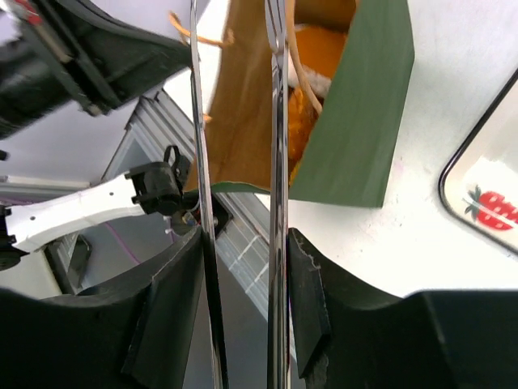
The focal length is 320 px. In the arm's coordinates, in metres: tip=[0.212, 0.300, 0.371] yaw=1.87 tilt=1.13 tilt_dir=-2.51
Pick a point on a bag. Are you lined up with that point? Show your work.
Bag: at (344, 166)
Spot straight below the gripper: (398, 241)
Error right in the picture ≈ -0.005 m
Error up in the picture ≈ 0.064 m
Picture right, in the arm's axes = (cos(yaw), sin(yaw)) = (cos(1.87), sin(1.87)) = (-0.295, 0.956)
Picture up, in the arm's axes = (-sin(yaw), cos(yaw)) = (-0.956, -0.295)
Move = error right * picture right + error up * picture up = -0.005 * (-0.295, 0.956) + 0.064 * (-0.956, -0.295) = (-0.060, -0.024) m
Goal = tip + move = (0.212, 0.300) + (-0.060, -0.024) = (0.152, 0.276) m
Distance to move = sqrt((-0.060)^2 + (-0.024)^2) = 0.065 m
Lined up (within 0.02 m)? 0.065 >= 0.02, so no
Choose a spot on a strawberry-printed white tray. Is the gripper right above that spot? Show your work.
Strawberry-printed white tray: at (479, 180)
Spot straight below the gripper: (398, 241)
Error right in the picture ≈ 0.098 m
Error up in the picture ≈ 0.072 m
Picture right, in the arm's axes = (cos(yaw), sin(yaw)) = (cos(1.87), sin(1.87)) = (-0.295, 0.956)
Picture up, in the arm's axes = (-sin(yaw), cos(yaw)) = (-0.956, -0.295)
Move = error right * picture right + error up * picture up = 0.098 * (-0.295, 0.956) + 0.072 * (-0.956, -0.295) = (-0.098, 0.072) m
Goal = tip + move = (0.212, 0.300) + (-0.098, 0.072) = (0.114, 0.372) m
Distance to move = sqrt((-0.098)^2 + 0.072^2) = 0.122 m
Lined up (within 0.02 m)? 0.122 >= 0.02, so no
